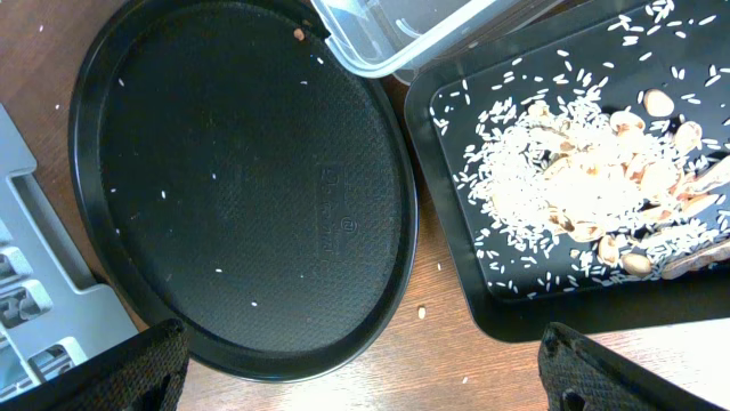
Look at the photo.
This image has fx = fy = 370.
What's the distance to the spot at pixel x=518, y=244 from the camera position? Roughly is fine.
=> About 27 centimetres.
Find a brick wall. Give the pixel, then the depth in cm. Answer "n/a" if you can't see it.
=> n/a
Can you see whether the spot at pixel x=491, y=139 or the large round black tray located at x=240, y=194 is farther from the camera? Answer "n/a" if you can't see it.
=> I'd go with the large round black tray located at x=240, y=194.
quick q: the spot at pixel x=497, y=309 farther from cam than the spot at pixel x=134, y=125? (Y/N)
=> N
